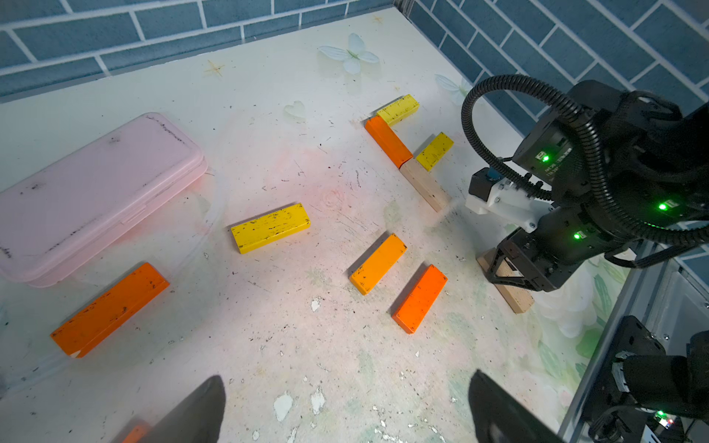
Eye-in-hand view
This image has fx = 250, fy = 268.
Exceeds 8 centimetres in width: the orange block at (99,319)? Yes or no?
no
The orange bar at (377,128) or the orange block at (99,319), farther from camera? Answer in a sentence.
It would be the orange bar.
